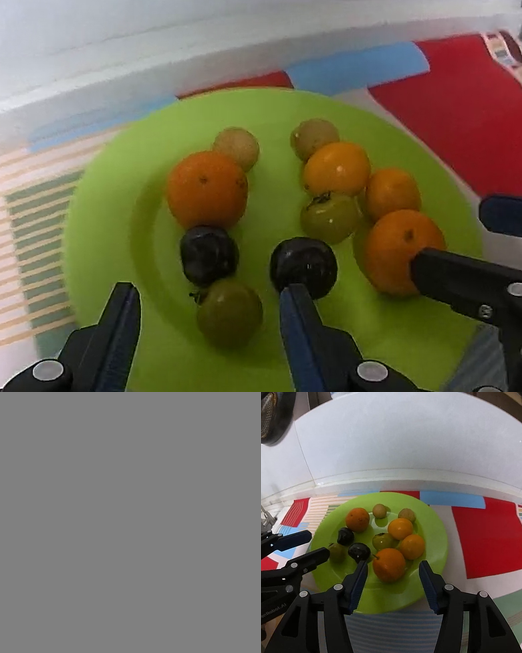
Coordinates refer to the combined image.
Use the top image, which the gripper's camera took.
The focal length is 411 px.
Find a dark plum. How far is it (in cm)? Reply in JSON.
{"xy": [303, 268], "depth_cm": 17.2}
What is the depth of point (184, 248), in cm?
18.2
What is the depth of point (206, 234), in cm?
18.2
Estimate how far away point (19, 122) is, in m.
0.24
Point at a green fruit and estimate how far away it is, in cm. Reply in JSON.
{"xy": [230, 313], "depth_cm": 15.9}
